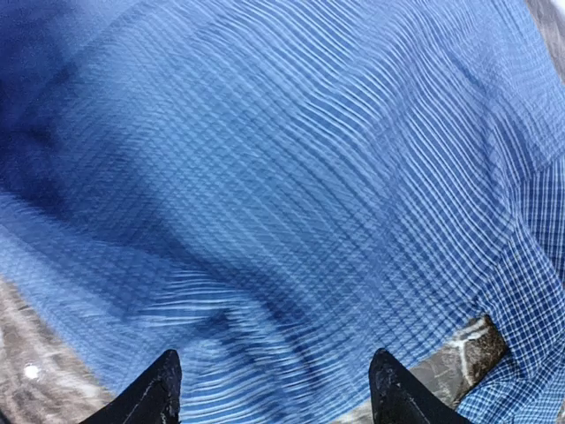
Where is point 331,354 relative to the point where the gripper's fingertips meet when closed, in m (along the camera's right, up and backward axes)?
(0.033, -0.032, -0.070)

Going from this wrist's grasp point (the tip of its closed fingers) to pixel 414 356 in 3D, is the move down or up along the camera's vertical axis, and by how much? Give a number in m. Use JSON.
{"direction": "down", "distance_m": 0.039}

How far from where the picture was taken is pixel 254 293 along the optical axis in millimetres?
166

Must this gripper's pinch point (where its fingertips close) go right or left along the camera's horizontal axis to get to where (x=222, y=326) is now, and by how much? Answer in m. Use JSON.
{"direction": "left", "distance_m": 0.030}

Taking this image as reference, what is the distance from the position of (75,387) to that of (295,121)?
245 millimetres

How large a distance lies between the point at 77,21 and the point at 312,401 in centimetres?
34.3

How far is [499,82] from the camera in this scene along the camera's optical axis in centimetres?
17.4

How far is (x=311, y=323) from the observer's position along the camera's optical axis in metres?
0.17

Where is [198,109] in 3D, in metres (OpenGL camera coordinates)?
(-0.047, 0.063, -0.174)

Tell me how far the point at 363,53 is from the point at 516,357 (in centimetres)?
23.8

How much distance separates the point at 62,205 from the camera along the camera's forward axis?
0.570ft

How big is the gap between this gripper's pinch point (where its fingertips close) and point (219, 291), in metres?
0.08

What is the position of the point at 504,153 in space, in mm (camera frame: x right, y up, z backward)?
(165, 42, -171)

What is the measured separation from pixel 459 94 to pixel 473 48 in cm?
5.2

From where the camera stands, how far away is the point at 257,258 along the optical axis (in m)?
0.17

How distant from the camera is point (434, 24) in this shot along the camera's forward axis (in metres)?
0.18

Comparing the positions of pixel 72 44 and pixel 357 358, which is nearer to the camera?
pixel 357 358

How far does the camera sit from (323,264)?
0.17 meters

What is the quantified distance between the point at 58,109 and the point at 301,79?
0.18 m

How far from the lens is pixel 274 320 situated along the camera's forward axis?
0.17 meters

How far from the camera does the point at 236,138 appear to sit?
172 mm

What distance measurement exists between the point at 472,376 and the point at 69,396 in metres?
0.30

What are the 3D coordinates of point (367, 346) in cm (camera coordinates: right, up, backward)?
(5.6, -8.0, -16.3)
